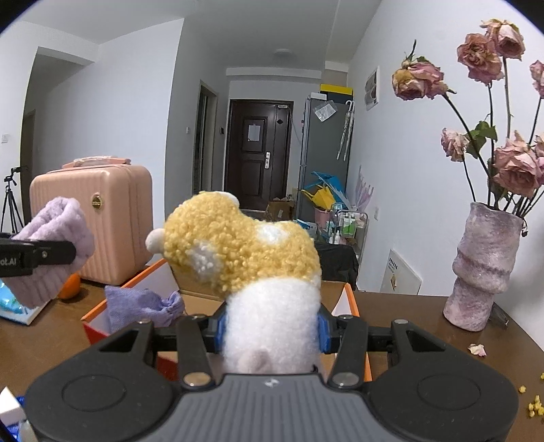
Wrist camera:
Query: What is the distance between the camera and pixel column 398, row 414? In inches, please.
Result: 1.6 in
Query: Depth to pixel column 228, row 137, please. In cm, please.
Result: 445.4 cm
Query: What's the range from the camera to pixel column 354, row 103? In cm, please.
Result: 250.4 cm
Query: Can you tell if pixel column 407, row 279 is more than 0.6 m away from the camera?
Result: Yep
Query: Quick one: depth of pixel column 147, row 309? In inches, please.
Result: 12.1 in
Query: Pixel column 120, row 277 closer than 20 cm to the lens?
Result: Nope
